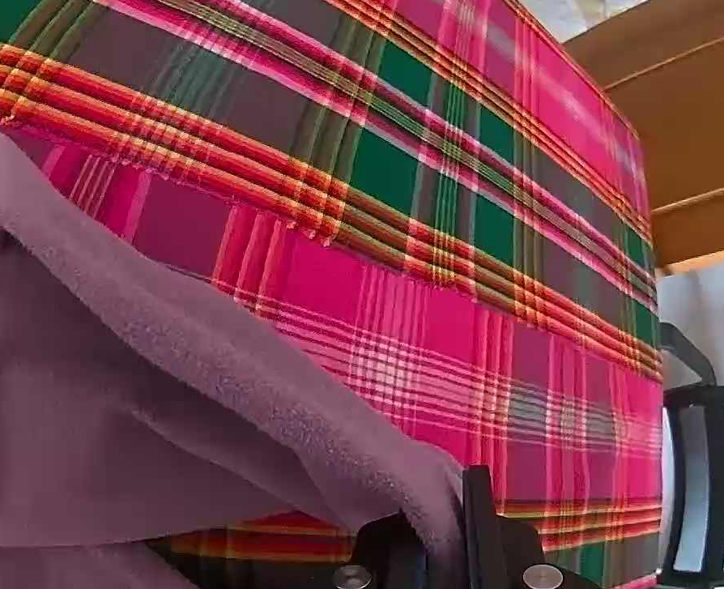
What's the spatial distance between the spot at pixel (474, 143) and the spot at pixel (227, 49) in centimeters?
18.4cm
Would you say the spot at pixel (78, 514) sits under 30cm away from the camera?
yes
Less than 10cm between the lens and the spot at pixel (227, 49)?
no
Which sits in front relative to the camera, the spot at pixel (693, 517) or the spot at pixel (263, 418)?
the spot at pixel (263, 418)
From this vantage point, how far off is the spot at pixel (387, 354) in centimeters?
25.3cm
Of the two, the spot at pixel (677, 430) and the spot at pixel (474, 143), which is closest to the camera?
the spot at pixel (474, 143)
